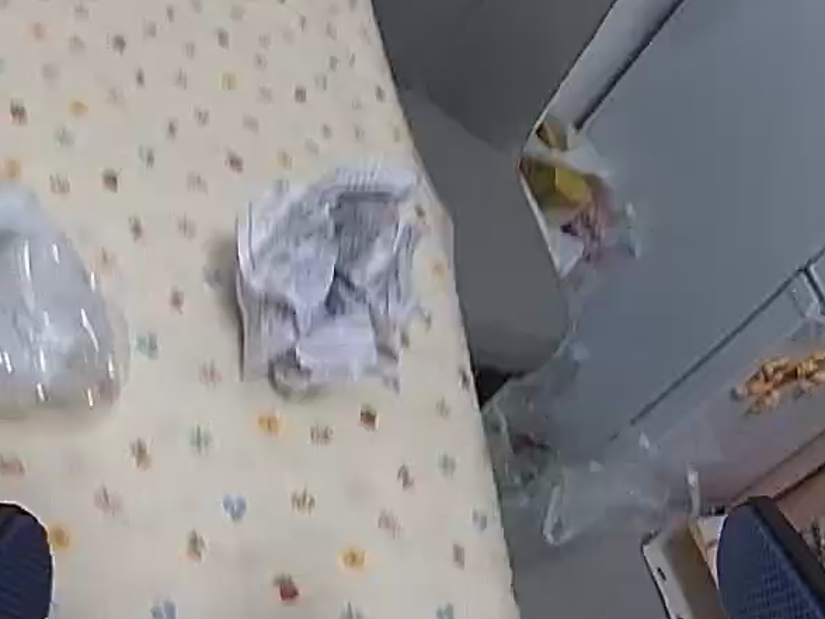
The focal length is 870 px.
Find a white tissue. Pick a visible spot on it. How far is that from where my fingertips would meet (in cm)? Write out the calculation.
Where the fingertips would meet: pixel (378, 497), depth ≈ 13.1 cm
White tissue: pixel (329, 249), depth ≈ 26.8 cm
Ahead = object depth − fingertip depth = 26.8 − 13.1 = 13.7 cm
Right of the fingertips ≈ -1.6 cm
Down from the fingertips ≈ -4.2 cm
Total distance = √(ahead² + right² + down²) = √(13.7² + (-1.6)² + (-4.2)²) = 14.4 cm
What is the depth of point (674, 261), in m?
1.208
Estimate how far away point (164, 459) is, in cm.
24.3
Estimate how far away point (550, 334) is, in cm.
90.4
